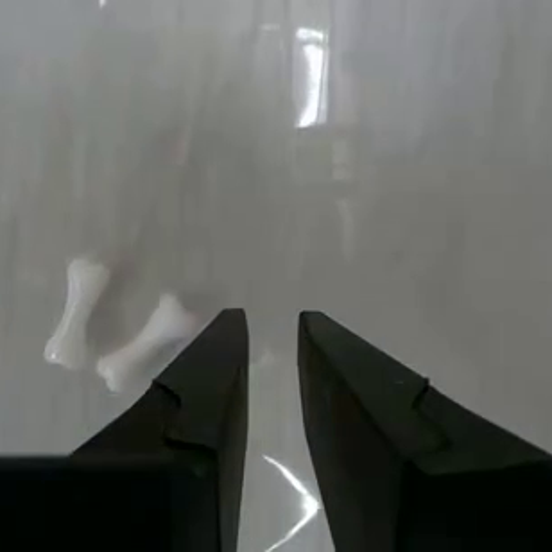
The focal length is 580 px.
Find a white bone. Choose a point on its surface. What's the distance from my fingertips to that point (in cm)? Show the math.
Where the fingertips would meet: at (275, 336), depth ~ 11.0 cm
White bone: at (67, 352), depth ~ 13.3 cm
Forward = object depth - fingertip depth = 13.3 - 11.0 = 2.3 cm
Right of the fingertips ~ -4.6 cm
Down from the fingertips ~ 0.8 cm
Total distance = sqrt(forward**2 + right**2 + down**2) = sqrt(2.3**2 + (-4.6)**2 + 0.8**2) = 5.2 cm
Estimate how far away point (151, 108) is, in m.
0.125
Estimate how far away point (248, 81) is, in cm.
12.5
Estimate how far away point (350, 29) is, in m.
0.124
